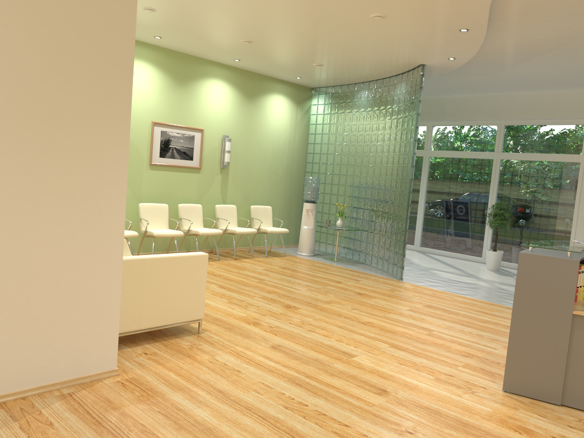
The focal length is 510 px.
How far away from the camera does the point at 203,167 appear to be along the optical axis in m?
8.85

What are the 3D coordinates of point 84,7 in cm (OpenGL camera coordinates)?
(-128, 130, -312)

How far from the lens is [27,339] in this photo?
10.2 ft

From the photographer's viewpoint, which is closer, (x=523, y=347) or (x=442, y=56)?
(x=523, y=347)

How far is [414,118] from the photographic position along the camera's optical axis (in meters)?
7.87

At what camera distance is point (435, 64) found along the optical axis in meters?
7.61

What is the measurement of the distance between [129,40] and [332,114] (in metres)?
7.09

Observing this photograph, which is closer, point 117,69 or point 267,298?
point 117,69

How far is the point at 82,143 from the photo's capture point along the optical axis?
10.5ft

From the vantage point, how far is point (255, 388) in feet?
11.6

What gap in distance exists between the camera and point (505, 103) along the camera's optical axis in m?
10.3

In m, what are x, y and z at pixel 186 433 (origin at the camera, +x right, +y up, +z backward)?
(-0.60, -1.22, -2.87)

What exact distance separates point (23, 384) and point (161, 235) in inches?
176

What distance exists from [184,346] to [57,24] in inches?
102

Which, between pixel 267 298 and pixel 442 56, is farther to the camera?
pixel 442 56

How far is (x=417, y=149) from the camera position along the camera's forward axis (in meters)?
11.8

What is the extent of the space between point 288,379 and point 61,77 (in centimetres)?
256

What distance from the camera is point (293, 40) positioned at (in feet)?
22.9

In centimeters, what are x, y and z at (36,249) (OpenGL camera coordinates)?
(-156, -19, -309)

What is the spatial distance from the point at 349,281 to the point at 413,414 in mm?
4259

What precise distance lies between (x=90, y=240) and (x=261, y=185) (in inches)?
261

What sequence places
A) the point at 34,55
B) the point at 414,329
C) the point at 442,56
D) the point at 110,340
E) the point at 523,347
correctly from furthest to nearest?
the point at 442,56 → the point at 414,329 → the point at 523,347 → the point at 110,340 → the point at 34,55

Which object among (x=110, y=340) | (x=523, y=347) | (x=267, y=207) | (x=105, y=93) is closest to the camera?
(x=105, y=93)
